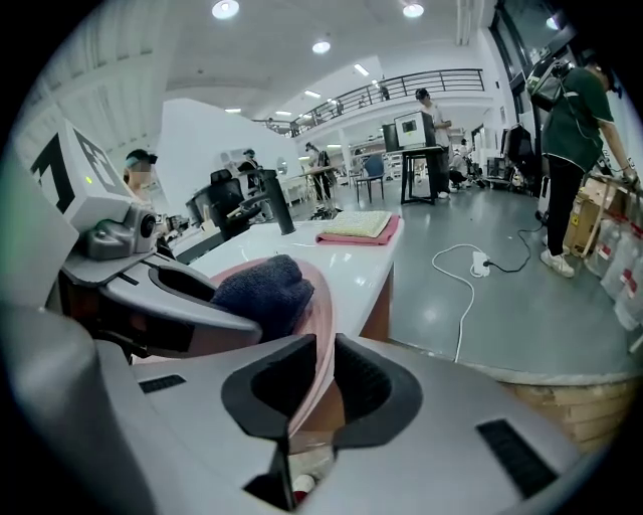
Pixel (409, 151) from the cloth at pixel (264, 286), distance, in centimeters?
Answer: 226.2 centimeters
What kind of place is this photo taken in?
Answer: It is a large indoor workspace with a high white ceiling and an upper level with a railing.
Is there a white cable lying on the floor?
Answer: Yes, a white cable runs across the floor on the right side.
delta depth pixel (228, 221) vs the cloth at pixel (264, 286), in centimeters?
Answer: 162.0 centimeters
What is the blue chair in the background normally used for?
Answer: Sitting on
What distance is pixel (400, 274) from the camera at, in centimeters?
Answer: 89.0 centimeters
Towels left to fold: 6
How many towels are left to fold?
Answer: There are 6 towels left to fold.
